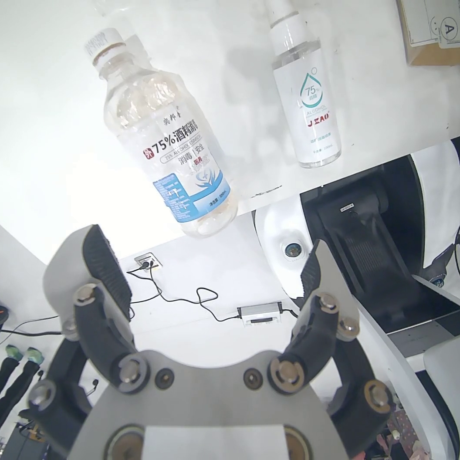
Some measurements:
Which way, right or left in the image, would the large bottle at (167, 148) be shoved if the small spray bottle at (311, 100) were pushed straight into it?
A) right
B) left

B)

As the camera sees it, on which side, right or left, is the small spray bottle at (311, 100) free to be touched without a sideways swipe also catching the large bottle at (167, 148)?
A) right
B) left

A)

